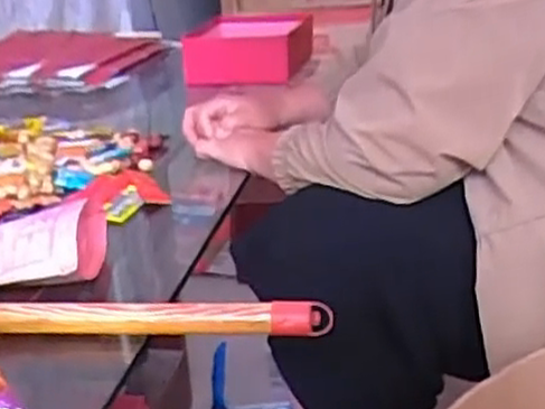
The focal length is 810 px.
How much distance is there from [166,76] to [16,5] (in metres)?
0.516

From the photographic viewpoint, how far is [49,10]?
2.187m

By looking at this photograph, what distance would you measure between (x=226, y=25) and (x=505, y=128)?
87.6 centimetres

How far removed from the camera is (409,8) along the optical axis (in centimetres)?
74.9

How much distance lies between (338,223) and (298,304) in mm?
200

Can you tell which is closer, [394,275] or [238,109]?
[394,275]

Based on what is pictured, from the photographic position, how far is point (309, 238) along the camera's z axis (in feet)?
2.714

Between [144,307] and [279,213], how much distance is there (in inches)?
9.47

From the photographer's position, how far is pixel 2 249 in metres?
0.741

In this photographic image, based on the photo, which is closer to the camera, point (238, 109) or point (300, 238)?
point (300, 238)

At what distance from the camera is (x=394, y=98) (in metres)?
0.754

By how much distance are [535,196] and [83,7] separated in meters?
1.975

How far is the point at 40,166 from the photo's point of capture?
3.433 feet

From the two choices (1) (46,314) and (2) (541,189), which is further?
(2) (541,189)

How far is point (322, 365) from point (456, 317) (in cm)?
14.2

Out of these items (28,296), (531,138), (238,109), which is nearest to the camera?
(28,296)

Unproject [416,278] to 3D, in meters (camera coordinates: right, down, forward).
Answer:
(0.142, 0.074, 0.814)

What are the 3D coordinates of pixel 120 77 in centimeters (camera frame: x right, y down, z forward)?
(-28.3, -23.3, 151.8)

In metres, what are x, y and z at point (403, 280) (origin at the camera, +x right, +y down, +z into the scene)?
(0.129, 0.076, 0.815)

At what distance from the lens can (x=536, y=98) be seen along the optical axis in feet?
2.566

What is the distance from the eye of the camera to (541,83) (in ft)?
2.539

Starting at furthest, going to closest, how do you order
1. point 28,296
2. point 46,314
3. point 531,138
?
point 531,138 > point 28,296 > point 46,314

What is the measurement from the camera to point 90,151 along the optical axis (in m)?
1.114
